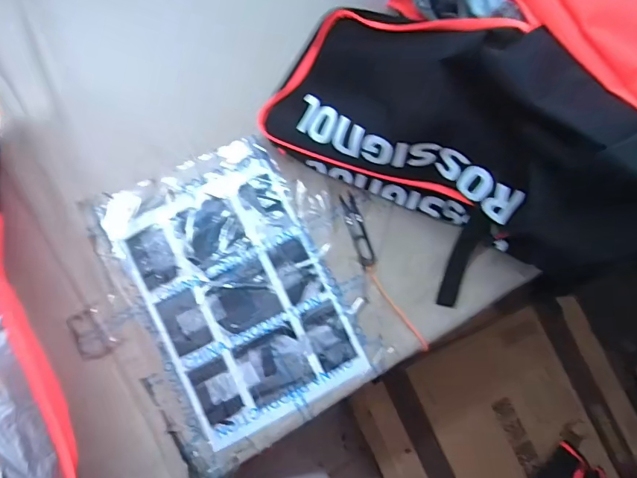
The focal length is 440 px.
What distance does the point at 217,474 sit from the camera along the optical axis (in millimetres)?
500

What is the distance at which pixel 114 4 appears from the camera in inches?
23.04

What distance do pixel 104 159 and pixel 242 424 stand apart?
365mm

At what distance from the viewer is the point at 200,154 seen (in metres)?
0.571

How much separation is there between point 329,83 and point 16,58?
392 millimetres

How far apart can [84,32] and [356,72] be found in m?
0.366

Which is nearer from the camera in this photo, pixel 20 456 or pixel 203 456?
pixel 20 456

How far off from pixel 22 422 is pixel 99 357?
0.159 metres

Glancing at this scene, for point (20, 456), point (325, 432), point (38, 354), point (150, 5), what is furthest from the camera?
point (325, 432)

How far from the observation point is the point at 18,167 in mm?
525

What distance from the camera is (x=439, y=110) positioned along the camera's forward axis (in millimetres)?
426

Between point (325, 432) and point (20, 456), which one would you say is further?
point (325, 432)

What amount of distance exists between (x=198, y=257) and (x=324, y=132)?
0.707 feet

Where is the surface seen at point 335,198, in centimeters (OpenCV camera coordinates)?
(2.2, -5.2, 57.4)

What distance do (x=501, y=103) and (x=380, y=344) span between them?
30.1 cm

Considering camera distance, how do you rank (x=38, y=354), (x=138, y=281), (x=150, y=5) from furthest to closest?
(x=150, y=5) > (x=138, y=281) > (x=38, y=354)

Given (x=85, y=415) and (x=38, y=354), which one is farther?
(x=85, y=415)

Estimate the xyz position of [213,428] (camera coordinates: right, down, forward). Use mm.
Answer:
(-122, 220, 506)

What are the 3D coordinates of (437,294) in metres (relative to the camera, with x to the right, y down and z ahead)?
(0.151, 0.071, 0.562)

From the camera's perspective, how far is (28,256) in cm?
51.5

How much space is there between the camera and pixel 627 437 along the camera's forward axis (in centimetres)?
128.0

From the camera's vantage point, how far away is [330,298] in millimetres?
551

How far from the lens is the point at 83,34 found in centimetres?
57.0
